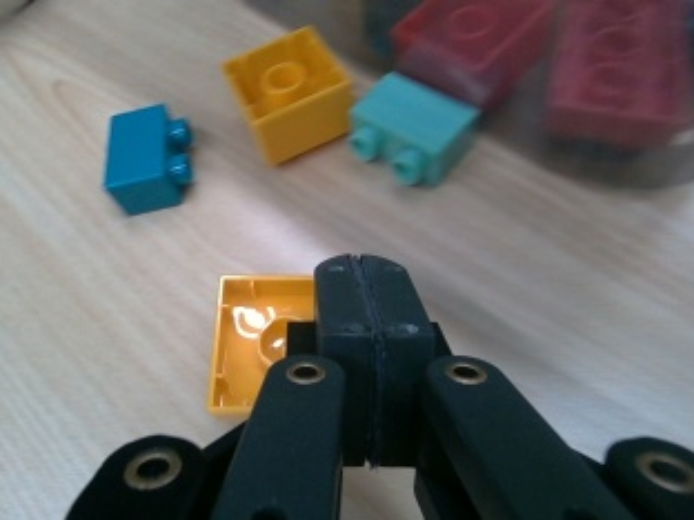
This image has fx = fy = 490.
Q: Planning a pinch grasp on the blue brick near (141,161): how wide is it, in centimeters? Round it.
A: Approximately 3 centimeters.
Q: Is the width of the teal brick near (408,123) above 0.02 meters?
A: yes
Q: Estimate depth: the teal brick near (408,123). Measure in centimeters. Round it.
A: About 14 centimeters.
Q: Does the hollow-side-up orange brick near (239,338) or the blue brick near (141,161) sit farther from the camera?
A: the blue brick
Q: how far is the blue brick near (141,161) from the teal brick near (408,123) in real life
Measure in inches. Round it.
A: I get 3 inches.
